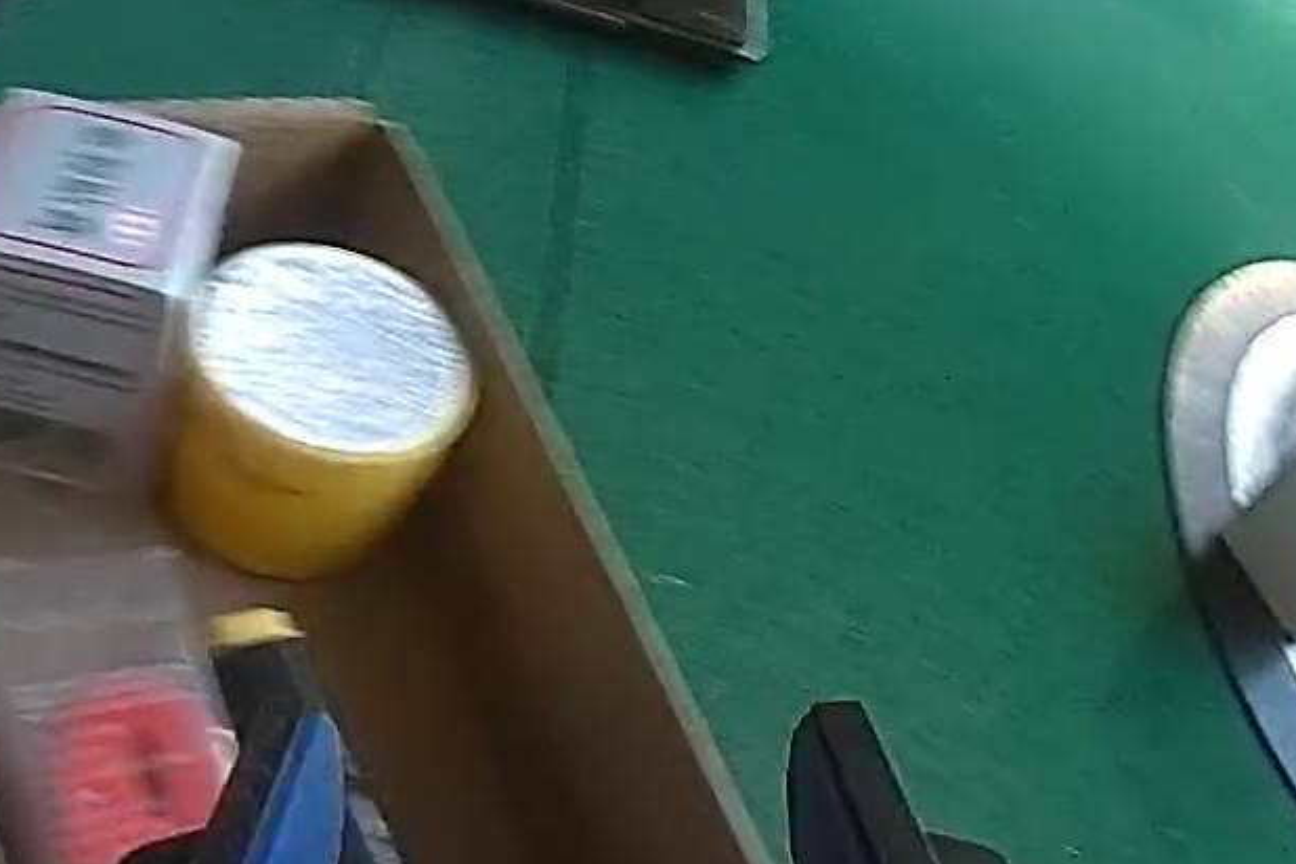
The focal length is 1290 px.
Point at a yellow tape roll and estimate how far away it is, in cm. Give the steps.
Pixel: (313, 424)
Opposite edges: (177, 379), (450, 453)
Span in the image = √((450 − 177)² + (453 − 379)²) = 283 px
True span ≈ 3.9 cm
Depth = focal length × true span / span in the image = 1290 × 3.9 / 283 = 17.8 cm
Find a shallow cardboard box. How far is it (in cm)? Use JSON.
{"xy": [556, 493], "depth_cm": 17.5}
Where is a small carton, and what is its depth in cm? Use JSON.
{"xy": [70, 273], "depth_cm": 15.7}
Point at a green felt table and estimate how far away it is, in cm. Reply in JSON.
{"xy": [997, 143], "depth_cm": 33.5}
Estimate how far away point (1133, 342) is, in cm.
29.8
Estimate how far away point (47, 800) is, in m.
0.144
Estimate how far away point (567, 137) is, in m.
0.286
